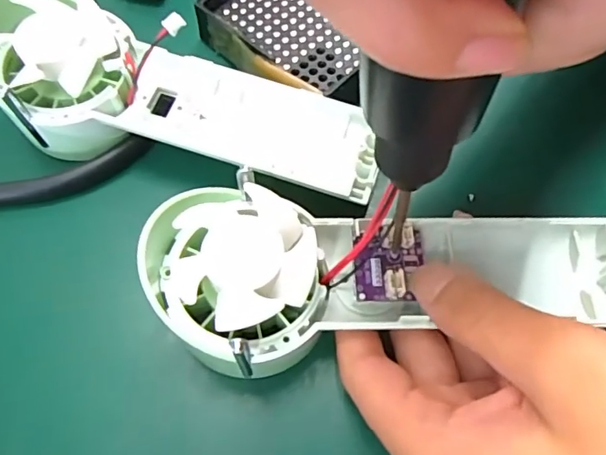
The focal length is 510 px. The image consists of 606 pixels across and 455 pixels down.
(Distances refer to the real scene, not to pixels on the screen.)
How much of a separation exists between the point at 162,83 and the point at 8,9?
2.68 inches

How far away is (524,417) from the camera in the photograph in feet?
0.437

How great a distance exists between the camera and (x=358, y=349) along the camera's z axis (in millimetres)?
178

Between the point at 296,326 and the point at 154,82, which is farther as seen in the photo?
the point at 154,82

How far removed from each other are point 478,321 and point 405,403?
0.106ft

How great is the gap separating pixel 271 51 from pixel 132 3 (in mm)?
95

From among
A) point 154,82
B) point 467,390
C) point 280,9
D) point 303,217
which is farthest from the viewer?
point 280,9

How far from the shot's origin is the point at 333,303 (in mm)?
191

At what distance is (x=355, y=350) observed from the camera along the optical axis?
0.178 meters

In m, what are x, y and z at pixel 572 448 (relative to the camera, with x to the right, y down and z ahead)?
(0.064, 0.052, 0.121)

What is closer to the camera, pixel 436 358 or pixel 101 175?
pixel 436 358

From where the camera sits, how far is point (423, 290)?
0.177 metres

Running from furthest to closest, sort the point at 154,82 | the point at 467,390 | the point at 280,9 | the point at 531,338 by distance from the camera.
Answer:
the point at 280,9, the point at 154,82, the point at 467,390, the point at 531,338

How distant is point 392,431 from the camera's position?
150 millimetres

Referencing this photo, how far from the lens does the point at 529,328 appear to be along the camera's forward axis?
0.136 m

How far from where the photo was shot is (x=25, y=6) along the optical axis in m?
0.217

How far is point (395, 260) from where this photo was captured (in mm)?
188

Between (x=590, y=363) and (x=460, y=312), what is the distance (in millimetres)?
40

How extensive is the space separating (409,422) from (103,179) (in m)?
0.168

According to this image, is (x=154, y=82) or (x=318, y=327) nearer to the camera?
(x=318, y=327)

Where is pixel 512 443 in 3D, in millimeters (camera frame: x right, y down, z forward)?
(52, 54, 127)

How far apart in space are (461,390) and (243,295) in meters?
0.080

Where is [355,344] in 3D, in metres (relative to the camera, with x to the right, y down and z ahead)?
(0.018, 0.041, 0.180)
